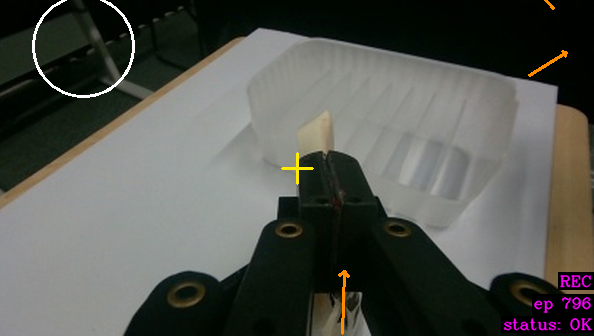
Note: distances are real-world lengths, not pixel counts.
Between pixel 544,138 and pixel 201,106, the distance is 0.44 metres.
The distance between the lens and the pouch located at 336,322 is 0.09 metres.
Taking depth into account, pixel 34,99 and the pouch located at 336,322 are 2.16 metres apart.
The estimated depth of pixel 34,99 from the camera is 1.68 metres.
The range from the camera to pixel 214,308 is 0.05 metres.
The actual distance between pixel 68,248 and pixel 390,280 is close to 0.34 metres.
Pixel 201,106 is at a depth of 0.45 metres.
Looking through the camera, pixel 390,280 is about 0.06 metres away.
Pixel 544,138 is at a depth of 0.37 metres.
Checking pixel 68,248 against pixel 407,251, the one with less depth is pixel 407,251.
